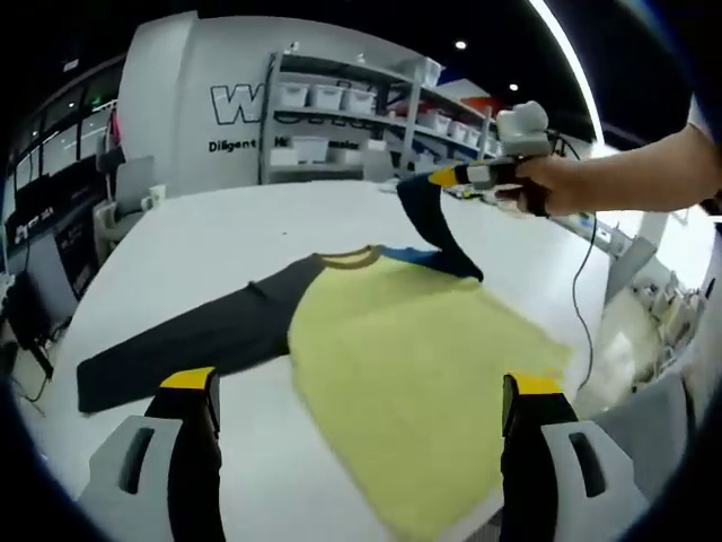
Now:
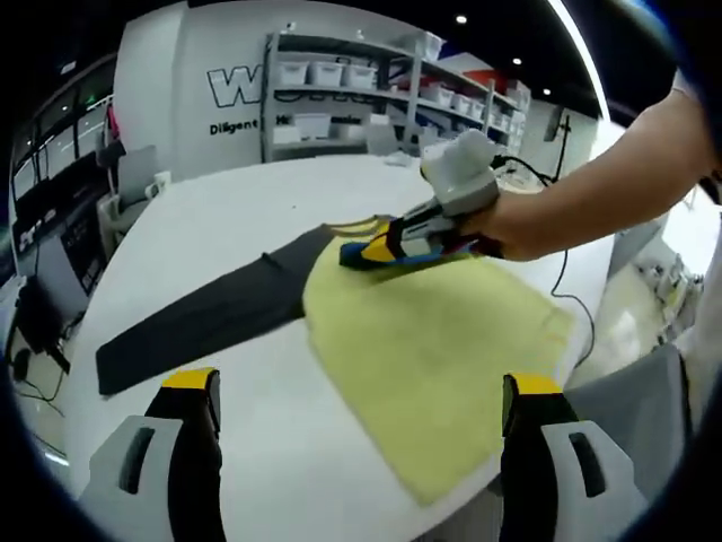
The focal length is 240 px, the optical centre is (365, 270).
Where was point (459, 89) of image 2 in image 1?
[456, 116]
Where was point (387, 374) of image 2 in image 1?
[375, 415]
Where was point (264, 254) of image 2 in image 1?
[250, 283]
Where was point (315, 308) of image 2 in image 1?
[300, 345]
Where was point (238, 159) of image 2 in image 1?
[235, 179]
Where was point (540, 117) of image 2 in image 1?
hidden
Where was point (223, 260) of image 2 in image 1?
[210, 285]
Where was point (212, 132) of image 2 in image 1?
[211, 149]
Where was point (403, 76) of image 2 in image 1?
[401, 102]
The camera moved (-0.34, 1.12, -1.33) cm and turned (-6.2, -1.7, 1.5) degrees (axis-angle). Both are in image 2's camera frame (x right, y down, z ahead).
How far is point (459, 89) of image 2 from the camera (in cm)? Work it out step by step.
Match in image 1: (456, 116)
Lens distortion: too large to triangulate
Estimated depth ≈ 279.5 cm
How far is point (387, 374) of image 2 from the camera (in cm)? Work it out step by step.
Match in image 1: (375, 415)
Lens distortion: too large to triangulate
Estimated depth ≈ 22.4 cm
